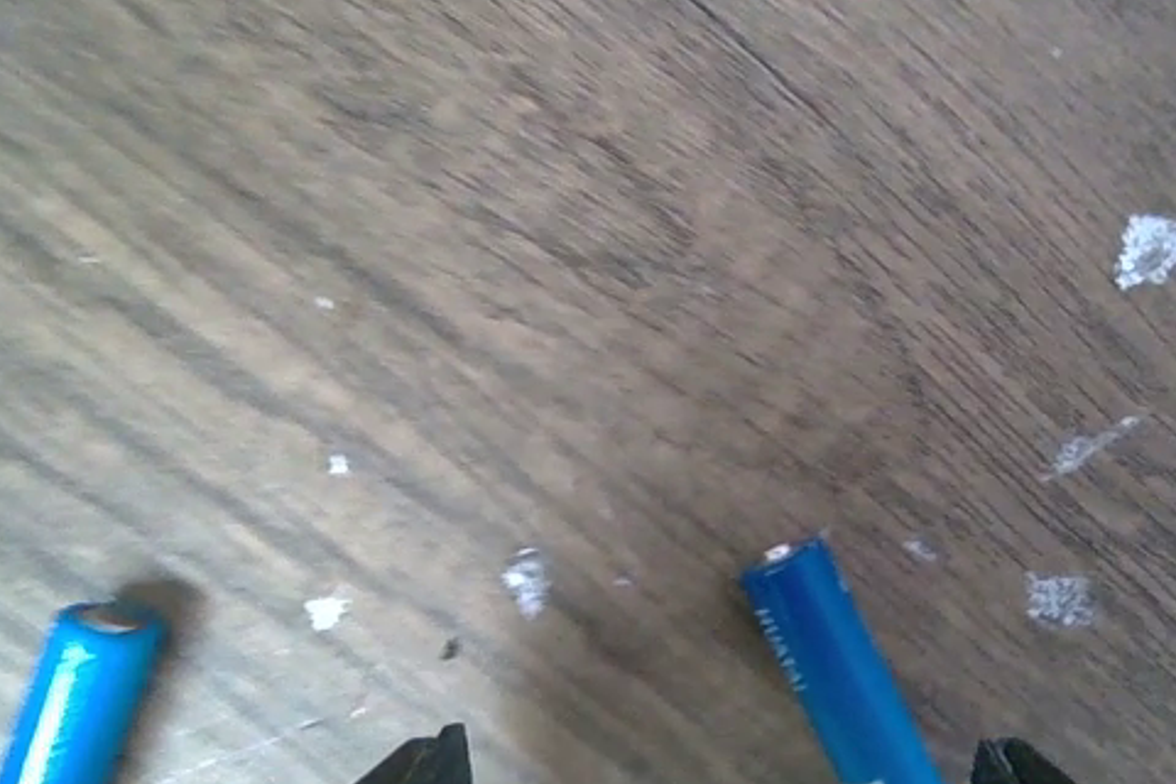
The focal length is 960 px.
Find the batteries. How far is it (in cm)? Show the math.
Pixel: (851, 723)
Edge pixels: (820, 748), (906, 705)
Apparent size = √((906 - 820)² + (748 - 705)²) = 96 px
Physical size ≈ 1.1 cm
Depth = focal length × physical size / apparent size = 960 × 1.1 / 96 = 11.0 cm
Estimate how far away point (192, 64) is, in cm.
10.8
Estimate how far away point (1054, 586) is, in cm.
11.4
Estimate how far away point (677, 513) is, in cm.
11.2
